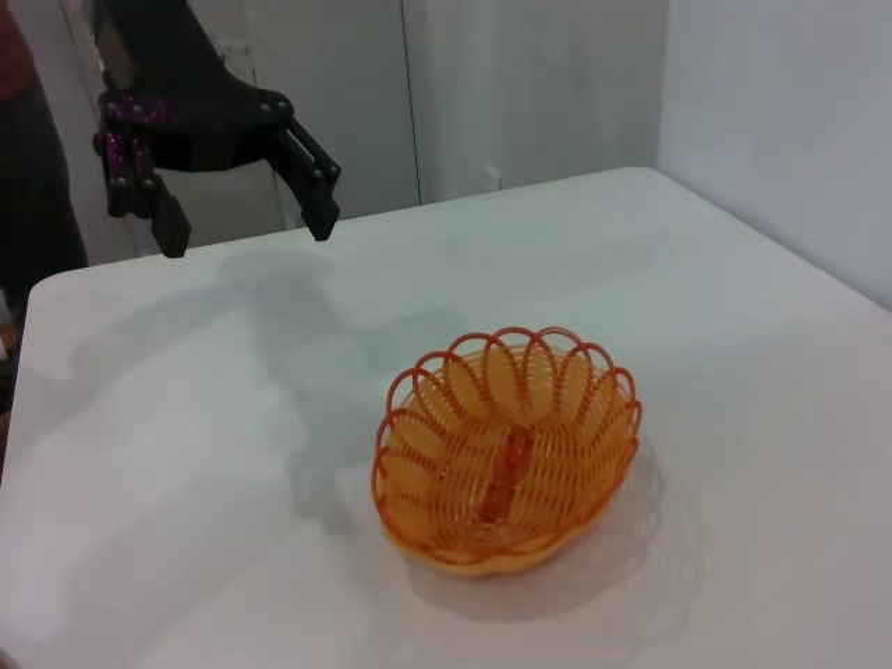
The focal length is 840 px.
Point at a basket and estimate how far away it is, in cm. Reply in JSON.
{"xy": [506, 449], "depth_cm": 50.2}
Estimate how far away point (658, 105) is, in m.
0.891
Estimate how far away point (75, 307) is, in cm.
68.8
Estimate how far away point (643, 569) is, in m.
0.438
